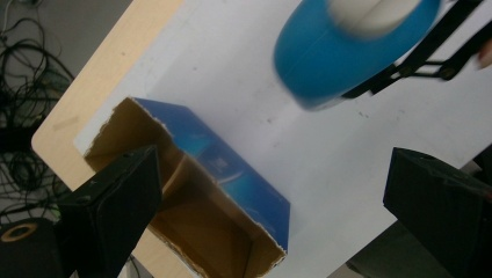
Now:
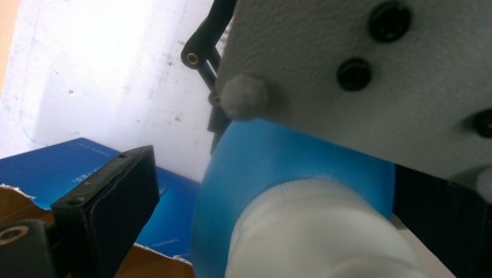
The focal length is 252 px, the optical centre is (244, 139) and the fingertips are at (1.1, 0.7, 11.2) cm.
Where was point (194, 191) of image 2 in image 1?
[263, 186]
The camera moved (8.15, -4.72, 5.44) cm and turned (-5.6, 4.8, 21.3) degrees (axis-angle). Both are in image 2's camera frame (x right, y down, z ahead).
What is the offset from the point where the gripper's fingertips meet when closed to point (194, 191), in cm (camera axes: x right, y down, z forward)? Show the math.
Same point in image 1: (263, 186)
Lens distortion: small
Without the rotation = (263, 186) rotated by (5.6, -4.8, -21.3) degrees = (253, 155)
Shift in x = 253 - 194 = 59 px
Pixels from centre = 253 - 244 = 9 px
Depth = (focal length * move right - pixels from centre * move ahead) / shift = (252 * 8.15 - 9 * 5.44) / 59 = (2053.8 - 48.96) / 59 = 2004.84 / 59 = 34.0 cm
Right of the camera = (x - centre x) * depth / focal length = (194 - 244) * 34.0 / 252 = -6.7 cm
Down from the camera = (y - centre y) * depth / focal length = (191 - 139) * 34.0 / 252 = 7.0 cm
From the fingertips = (right, down, depth) - fingertips = (-6.7, 7.0, 34.0) - (1.1, 0.7, 11.2) = (-7.8, 6.3, 22.8) cm
Between the fingers? no
